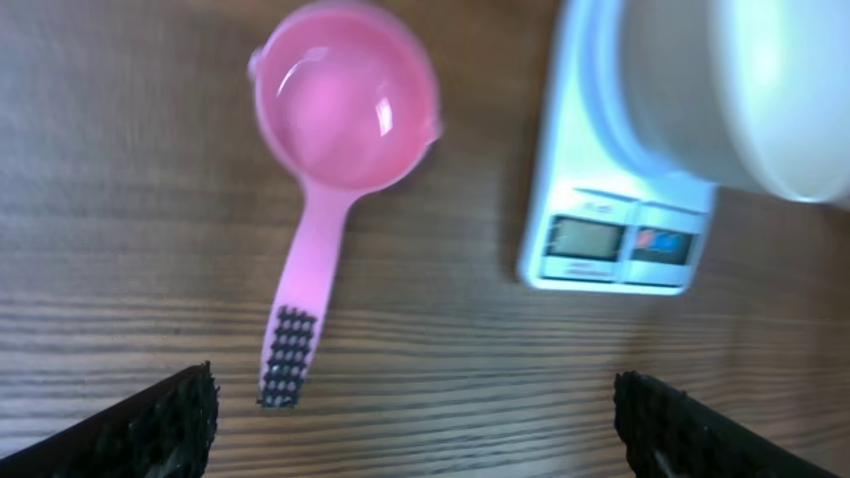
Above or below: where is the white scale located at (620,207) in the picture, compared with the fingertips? Above
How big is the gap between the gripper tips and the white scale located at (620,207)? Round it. About 21cm
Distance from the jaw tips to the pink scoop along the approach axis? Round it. About 14cm
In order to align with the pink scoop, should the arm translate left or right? Left
